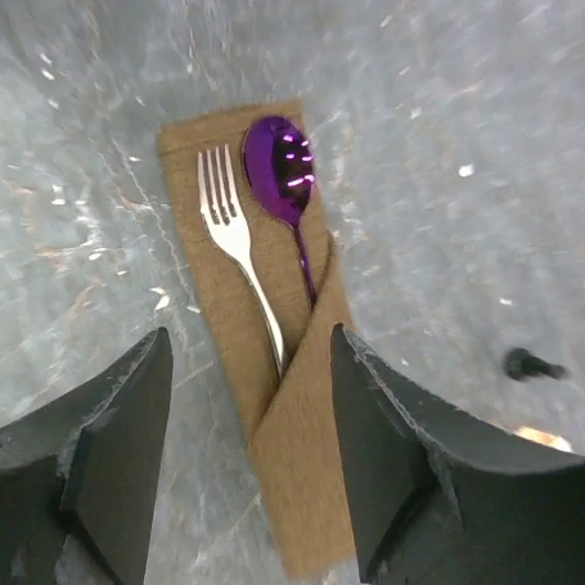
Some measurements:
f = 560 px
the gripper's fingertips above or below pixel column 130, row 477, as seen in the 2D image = above
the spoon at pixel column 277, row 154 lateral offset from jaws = 1.2 centimetres right
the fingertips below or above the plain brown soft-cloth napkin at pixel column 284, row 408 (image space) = above
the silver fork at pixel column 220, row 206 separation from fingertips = 15.1 centimetres
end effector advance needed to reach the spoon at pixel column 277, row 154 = 15.1 centimetres
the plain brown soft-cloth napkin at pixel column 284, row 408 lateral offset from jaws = 1.6 centimetres right
